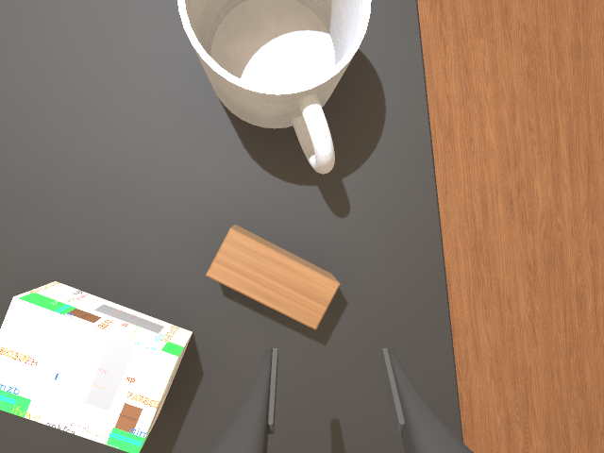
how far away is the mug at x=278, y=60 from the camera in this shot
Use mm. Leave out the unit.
247

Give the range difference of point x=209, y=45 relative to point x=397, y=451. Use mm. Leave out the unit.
-40

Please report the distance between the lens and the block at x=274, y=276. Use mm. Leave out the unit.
224

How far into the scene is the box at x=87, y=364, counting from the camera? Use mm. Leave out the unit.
211

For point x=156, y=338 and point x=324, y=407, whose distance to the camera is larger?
point x=324, y=407

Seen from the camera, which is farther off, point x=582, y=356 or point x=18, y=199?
point x=582, y=356

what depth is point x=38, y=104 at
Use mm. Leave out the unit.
241

